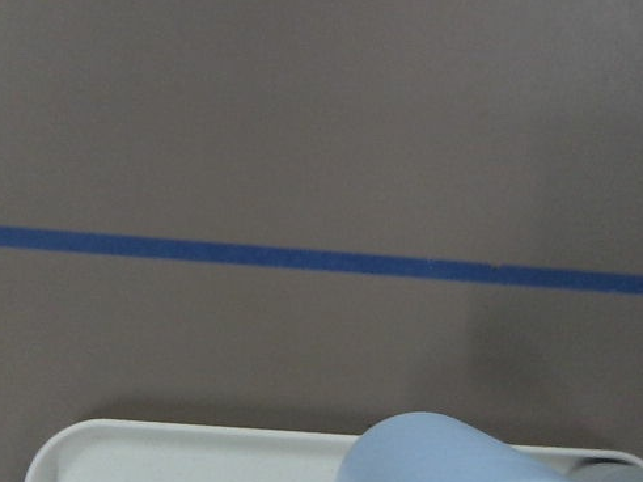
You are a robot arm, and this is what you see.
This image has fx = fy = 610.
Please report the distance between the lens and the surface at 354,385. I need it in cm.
29.6
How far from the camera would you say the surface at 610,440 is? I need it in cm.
30.4
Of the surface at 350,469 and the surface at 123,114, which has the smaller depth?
surface at 350,469
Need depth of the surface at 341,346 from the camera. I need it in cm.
29.8
